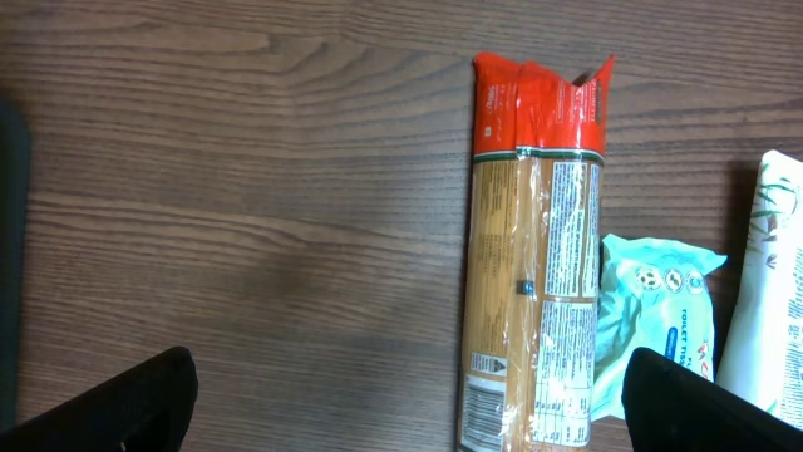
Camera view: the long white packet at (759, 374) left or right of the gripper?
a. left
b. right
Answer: b
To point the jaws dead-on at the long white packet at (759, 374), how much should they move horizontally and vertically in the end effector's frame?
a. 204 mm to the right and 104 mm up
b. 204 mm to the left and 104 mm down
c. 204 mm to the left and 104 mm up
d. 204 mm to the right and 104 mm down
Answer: d
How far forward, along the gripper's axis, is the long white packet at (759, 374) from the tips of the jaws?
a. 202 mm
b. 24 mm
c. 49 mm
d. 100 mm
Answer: d
